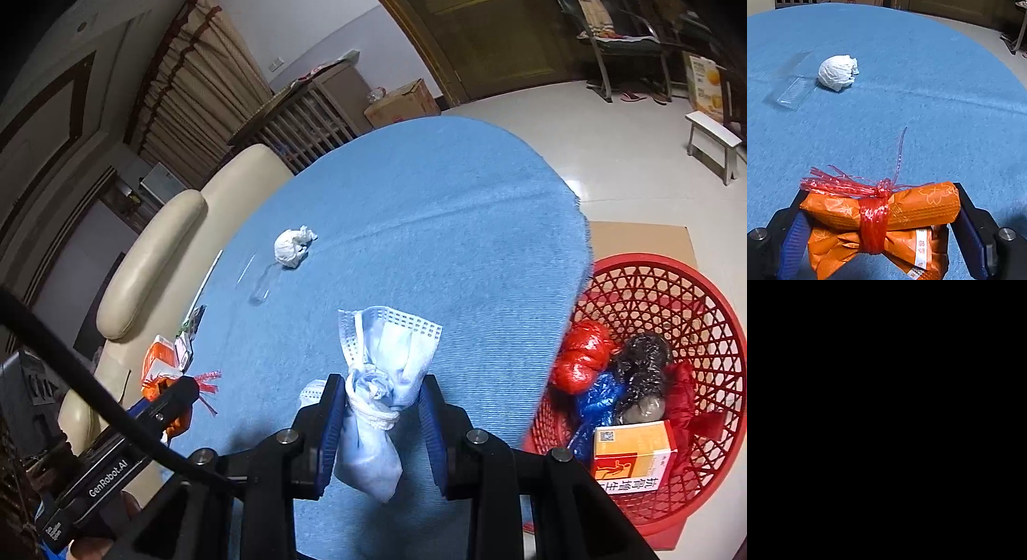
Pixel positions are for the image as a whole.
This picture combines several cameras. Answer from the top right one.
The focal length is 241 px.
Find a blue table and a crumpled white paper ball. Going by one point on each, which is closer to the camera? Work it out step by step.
Blue table: at (881, 76), depth ~ 39.2 cm
Crumpled white paper ball: at (837, 72), depth ~ 33.9 cm
Compare the depths: 33.9 < 39.2
Answer: crumpled white paper ball
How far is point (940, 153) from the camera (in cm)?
28.3
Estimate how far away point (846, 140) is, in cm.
28.9
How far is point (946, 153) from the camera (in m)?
0.282
